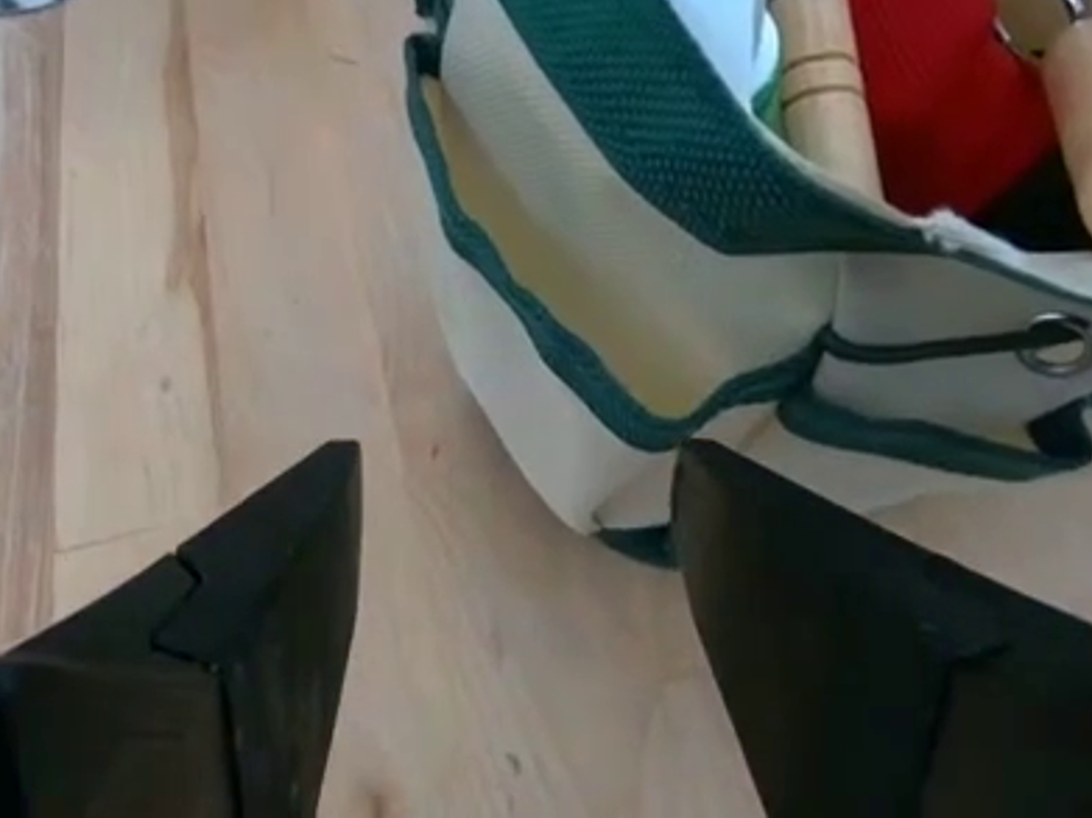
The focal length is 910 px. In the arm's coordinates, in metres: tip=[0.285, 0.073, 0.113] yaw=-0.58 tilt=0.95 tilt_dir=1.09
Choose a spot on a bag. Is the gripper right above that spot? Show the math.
Bag: at (730, 291)
Spot straight below the gripper: (542, 686)
Offset right in the image: about 0.031 m
Offset up in the image: about 0.026 m
Image right, in the arm's axes = (cos(yaw), sin(yaw)) = (cos(-0.58), sin(-0.58)) = (0.836, -0.548)
Image up, in the arm's axes = (-sin(yaw), cos(yaw)) = (0.548, 0.836)
Move = offset right * image right + offset up * image up = 0.031 * (0.836, -0.548) + 0.026 * (0.548, 0.836) = (0.040, 0.005) m
Target = tip + move = (0.285, 0.073) + (0.040, 0.005) = (0.325, 0.078) m
Length of the move = sqrt(0.040^2 + 0.005^2) = 0.040 m
Lined up (within 0.02 m)? 0.040 >= 0.02, so no
